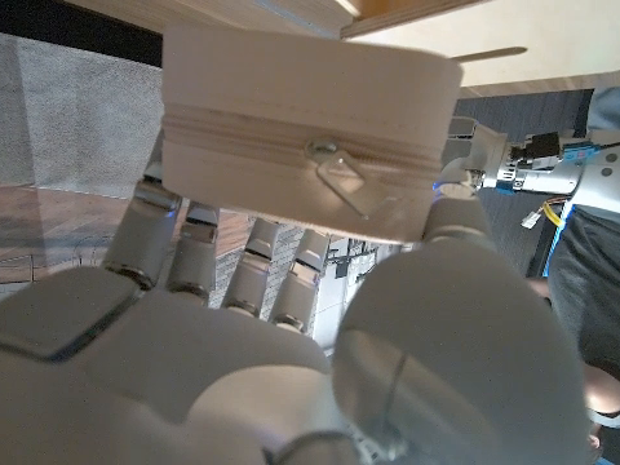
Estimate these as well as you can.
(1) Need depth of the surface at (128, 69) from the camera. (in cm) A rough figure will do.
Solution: 47 centimeters
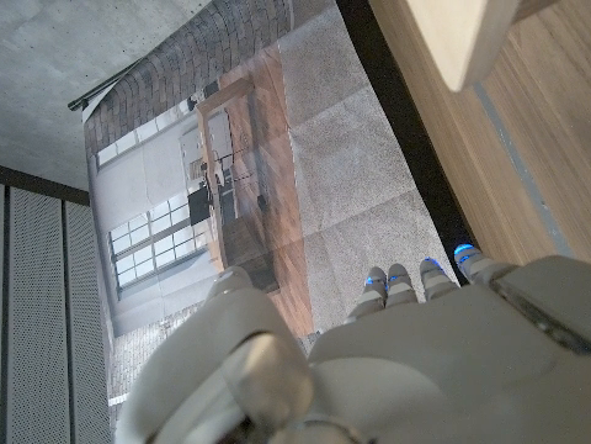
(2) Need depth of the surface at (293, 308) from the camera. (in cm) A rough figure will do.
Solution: 52 centimeters
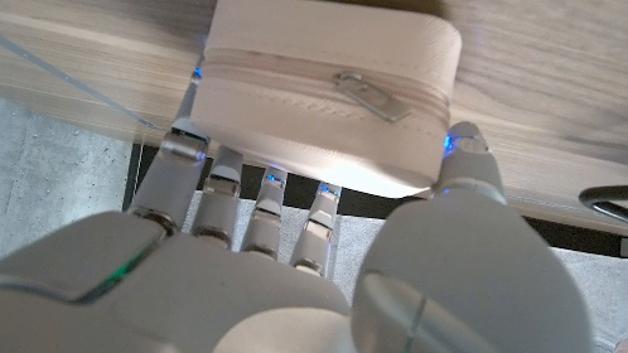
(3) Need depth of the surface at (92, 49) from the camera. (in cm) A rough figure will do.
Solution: 17 centimeters
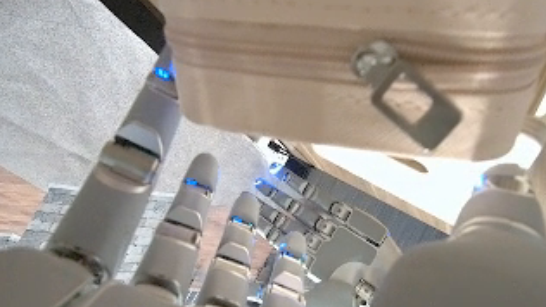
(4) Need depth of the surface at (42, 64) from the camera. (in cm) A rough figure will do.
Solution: 55 centimeters
